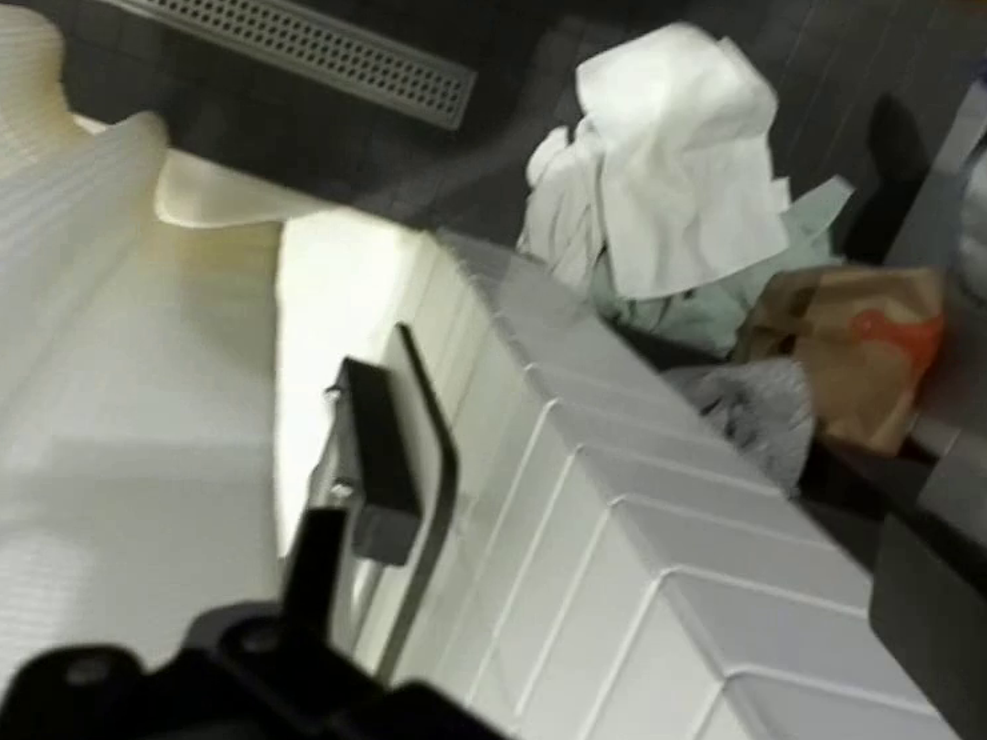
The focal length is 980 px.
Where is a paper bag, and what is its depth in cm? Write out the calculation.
Position in the image: (847, 316)
Opposite edges: (752, 310), (927, 368)
Size in the image = √((927 − 752)² + (368 − 310)²) = 184 px
True size ≈ 22.2 cm
Distance = focal length × true size ÷ size in the image = 980 × 22.2 ÷ 184 = 118.2 cm
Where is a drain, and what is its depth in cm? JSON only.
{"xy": [403, 76], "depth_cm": 117.8}
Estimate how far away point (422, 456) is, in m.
0.63
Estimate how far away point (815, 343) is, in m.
1.10
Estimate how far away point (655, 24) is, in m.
1.21
